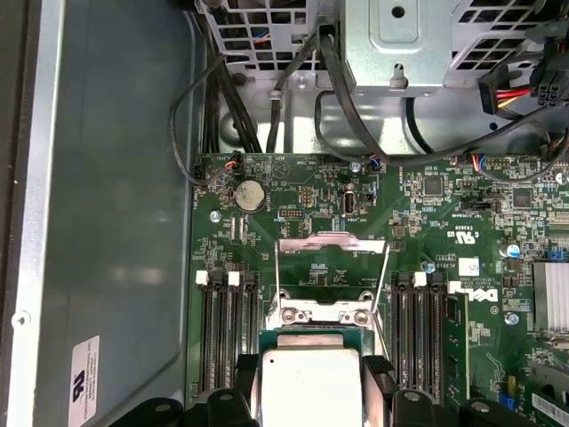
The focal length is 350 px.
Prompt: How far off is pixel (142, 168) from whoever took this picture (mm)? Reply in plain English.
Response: Along the camera's viewing axis, pixel (142, 168) is 173 mm out.

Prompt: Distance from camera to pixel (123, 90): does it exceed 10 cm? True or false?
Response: true

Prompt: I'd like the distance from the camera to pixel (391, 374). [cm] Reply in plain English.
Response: In this image, the depth of pixel (391, 374) is roughly 12.7 cm.

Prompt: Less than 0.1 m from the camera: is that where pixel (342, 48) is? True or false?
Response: false

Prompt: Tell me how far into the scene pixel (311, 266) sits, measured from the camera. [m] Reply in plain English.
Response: The camera is separated from pixel (311, 266) by 0.235 m.

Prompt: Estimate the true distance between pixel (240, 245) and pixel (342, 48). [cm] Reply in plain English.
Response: Going straight from pixel (240, 245) to pixel (342, 48) covers 13.5 cm.

